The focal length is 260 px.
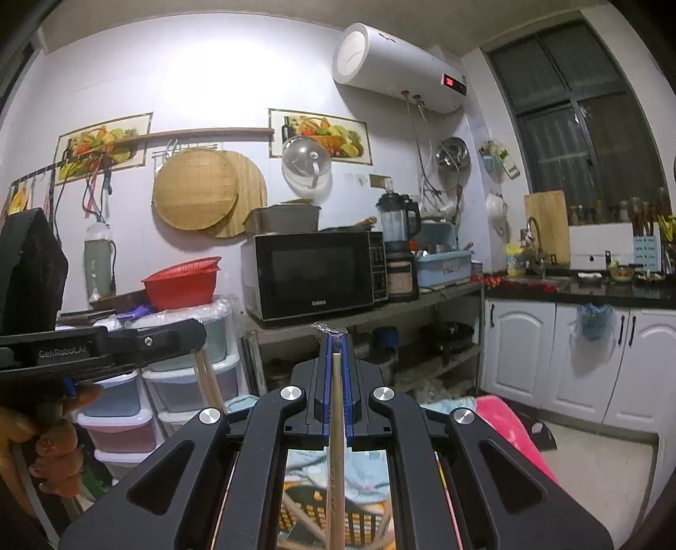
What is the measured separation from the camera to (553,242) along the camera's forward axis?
3.964 ft

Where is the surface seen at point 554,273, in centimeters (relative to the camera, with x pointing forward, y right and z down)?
(121.0, 138.8, -2.8)

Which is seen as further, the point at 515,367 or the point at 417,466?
the point at 515,367

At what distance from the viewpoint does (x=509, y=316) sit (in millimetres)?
1116

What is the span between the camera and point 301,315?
0.799 meters

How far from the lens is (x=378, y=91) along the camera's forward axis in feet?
4.182

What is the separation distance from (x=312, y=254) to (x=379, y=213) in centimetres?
42.0

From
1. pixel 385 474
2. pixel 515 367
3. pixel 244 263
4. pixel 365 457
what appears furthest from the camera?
pixel 515 367

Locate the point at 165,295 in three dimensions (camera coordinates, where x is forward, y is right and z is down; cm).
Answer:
(65.7, -50.9, 5.1)

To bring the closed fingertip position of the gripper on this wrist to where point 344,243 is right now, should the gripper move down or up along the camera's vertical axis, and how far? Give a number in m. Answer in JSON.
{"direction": "up", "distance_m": 0.150}

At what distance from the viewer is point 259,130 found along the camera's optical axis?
1039 mm

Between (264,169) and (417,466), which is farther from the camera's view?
(264,169)

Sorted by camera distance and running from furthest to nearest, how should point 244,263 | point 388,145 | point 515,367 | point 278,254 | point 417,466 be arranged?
1. point 388,145
2. point 515,367
3. point 244,263
4. point 278,254
5. point 417,466

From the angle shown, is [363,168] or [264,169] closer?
[264,169]

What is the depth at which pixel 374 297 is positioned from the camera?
920mm

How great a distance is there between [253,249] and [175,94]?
3.250 ft

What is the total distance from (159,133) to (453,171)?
171.6cm

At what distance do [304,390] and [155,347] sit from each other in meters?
0.095

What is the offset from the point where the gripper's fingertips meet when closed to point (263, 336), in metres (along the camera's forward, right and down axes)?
(0.596, -0.210, 0.133)

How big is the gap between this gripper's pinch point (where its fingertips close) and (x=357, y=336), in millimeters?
1033

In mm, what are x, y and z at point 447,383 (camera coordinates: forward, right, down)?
(1225, 604, 568)

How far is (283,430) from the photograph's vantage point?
0.217ft

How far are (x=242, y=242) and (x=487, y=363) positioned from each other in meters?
1.437

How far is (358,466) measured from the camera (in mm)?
392

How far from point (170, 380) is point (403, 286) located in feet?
2.937

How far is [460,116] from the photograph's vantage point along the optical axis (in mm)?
1410

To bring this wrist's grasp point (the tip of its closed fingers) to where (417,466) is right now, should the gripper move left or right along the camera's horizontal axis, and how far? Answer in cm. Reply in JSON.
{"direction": "right", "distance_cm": 1.8}
